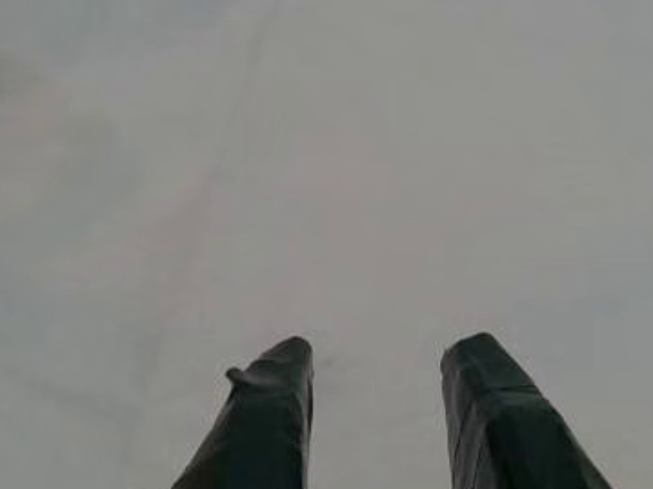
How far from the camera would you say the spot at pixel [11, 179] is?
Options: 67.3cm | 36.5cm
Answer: 36.5cm
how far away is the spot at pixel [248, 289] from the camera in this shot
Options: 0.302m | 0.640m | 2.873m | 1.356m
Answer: 0.302m
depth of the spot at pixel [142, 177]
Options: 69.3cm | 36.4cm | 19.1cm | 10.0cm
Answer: 36.4cm
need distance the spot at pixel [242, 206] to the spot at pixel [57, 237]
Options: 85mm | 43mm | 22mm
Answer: 85mm
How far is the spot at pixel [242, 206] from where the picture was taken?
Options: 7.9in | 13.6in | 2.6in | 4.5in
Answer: 13.6in
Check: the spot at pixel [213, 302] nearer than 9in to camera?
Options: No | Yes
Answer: No
